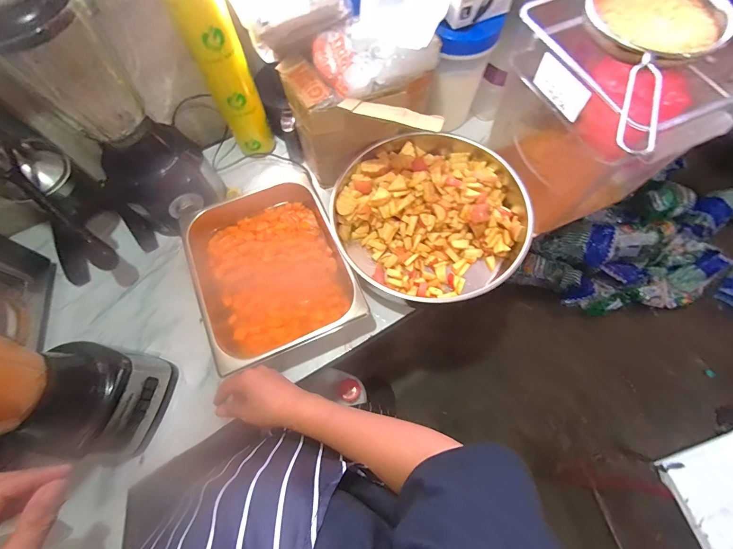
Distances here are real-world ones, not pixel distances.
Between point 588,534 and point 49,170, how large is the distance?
1805mm

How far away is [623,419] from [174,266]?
147.8cm

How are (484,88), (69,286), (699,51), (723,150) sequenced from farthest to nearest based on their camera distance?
(723,150) → (484,88) → (69,286) → (699,51)

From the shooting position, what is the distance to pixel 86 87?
0.56 meters

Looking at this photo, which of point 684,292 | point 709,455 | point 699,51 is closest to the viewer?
point 699,51

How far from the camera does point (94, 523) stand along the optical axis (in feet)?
1.73

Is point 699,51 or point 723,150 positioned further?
point 723,150

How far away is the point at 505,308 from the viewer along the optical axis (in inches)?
50.34

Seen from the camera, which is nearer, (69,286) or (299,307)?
(299,307)

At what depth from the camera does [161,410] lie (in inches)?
23.50

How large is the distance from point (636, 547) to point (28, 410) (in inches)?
63.09

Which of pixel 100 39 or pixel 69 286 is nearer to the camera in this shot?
pixel 100 39

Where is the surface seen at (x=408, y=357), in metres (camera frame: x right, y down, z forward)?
(0.157, 0.310, 1.252)

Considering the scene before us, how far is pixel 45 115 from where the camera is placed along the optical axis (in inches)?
24.56

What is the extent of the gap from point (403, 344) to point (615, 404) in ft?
2.54

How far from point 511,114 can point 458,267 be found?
329 millimetres

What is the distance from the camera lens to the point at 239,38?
28.70 inches

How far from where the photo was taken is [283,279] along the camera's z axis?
650 millimetres

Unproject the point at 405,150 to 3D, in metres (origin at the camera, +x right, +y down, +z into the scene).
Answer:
(0.083, -0.264, 0.716)

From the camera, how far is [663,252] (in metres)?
1.34

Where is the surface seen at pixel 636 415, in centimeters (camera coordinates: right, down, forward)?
(92.4, 48.4, 114.9)

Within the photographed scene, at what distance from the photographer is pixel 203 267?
65.6cm

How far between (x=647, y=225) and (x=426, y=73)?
3.948 ft
